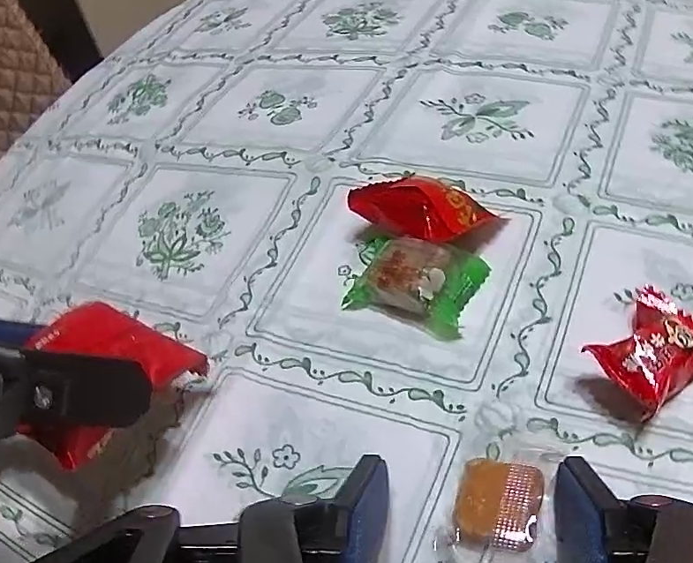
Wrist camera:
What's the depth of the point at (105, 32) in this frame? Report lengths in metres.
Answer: That's 1.943 metres.
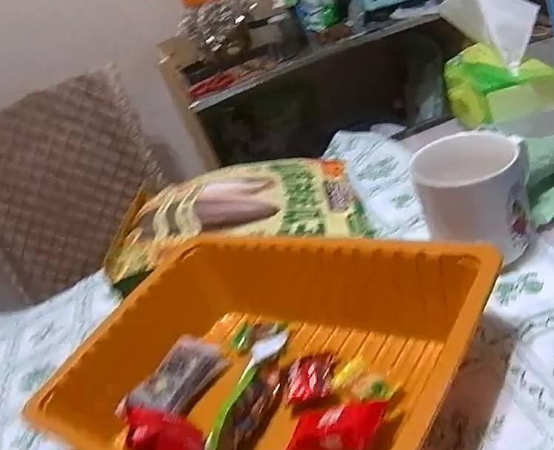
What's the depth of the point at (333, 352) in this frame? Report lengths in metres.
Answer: That's 0.380 metres.
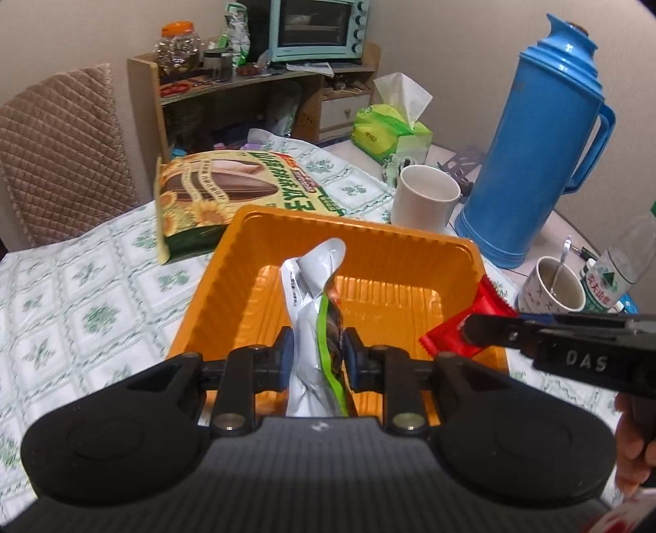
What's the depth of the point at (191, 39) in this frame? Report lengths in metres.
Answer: That's 0.741 metres.
